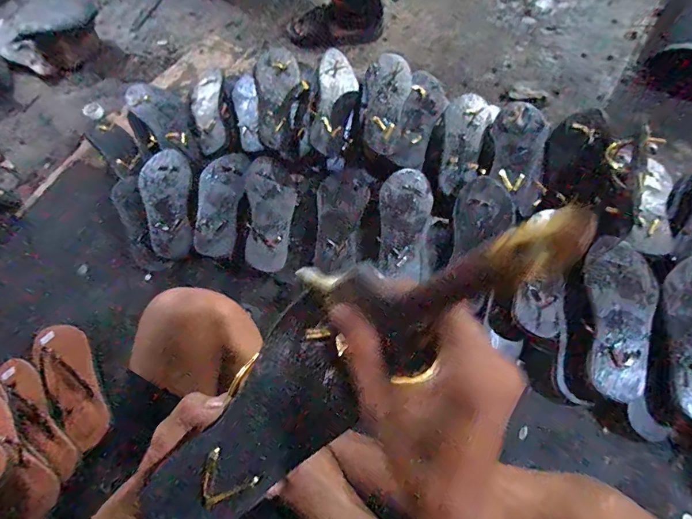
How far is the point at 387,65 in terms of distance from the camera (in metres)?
0.771

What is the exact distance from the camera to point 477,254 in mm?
633

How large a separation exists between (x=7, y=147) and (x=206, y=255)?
78.1cm

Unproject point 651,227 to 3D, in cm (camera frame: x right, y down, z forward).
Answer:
(48.3, -5.0, 62.1)

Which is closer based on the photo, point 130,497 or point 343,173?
point 130,497

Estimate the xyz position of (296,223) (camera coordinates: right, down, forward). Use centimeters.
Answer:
(-8.9, -6.5, 71.4)

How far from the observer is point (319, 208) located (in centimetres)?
72.0

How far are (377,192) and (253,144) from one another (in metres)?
0.275

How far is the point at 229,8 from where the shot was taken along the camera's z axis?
110.6cm

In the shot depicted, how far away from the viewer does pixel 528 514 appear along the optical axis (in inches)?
15.22

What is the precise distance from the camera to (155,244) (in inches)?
28.22

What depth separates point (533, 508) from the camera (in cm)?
38.7

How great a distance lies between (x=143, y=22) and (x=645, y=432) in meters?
1.497

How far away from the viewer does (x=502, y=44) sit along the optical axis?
101.1 centimetres

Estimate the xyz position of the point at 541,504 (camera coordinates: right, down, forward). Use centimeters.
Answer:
(19.2, 24.0, 38.6)

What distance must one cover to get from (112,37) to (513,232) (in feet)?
3.975

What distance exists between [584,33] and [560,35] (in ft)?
0.203

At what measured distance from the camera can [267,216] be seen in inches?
28.55

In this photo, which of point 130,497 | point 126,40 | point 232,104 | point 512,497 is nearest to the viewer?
point 130,497

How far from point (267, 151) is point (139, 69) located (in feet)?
2.043

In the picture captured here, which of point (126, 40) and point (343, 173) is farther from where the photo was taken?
point (126, 40)

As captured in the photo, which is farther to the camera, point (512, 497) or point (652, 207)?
point (652, 207)

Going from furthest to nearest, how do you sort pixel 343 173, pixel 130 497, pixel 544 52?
pixel 544 52 > pixel 343 173 > pixel 130 497
